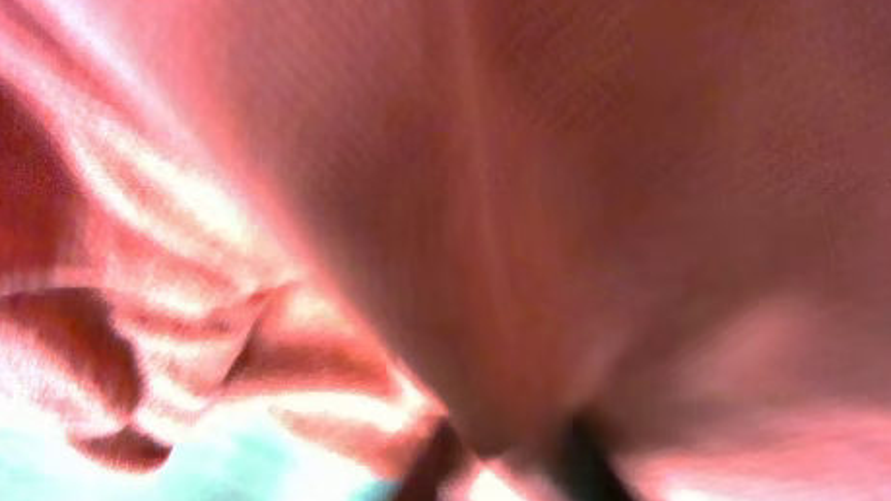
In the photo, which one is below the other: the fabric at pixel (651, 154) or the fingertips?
The fingertips.

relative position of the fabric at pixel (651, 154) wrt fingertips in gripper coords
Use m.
0.024 metres to the right; 0.040 metres up; 0.026 metres forward.

